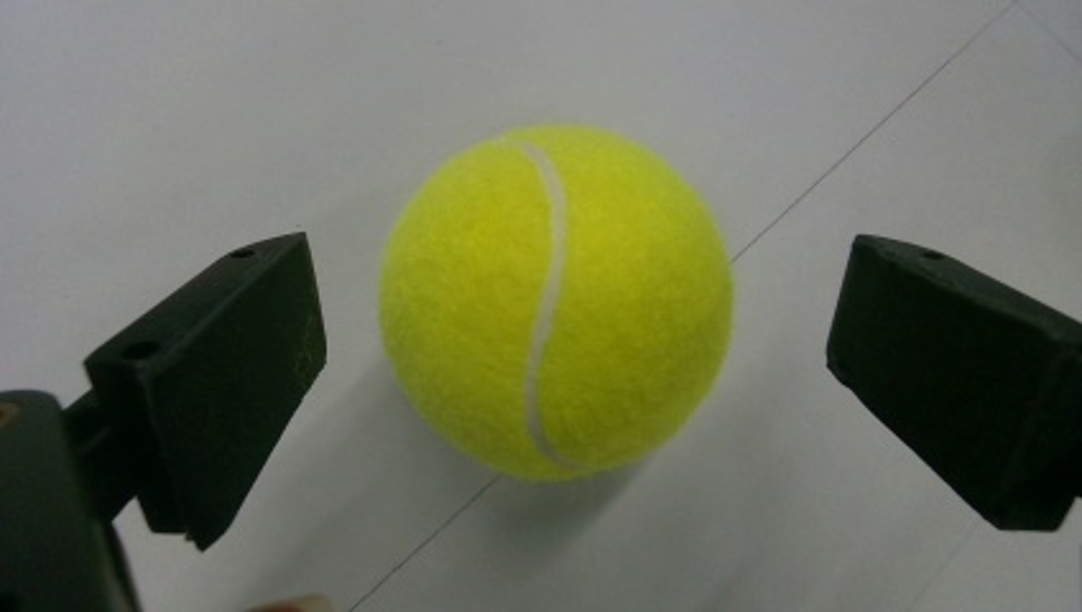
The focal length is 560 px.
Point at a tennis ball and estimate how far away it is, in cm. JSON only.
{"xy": [557, 284], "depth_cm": 7.9}
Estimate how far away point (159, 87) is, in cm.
14.5
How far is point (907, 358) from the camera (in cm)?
7.5
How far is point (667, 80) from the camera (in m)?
0.161
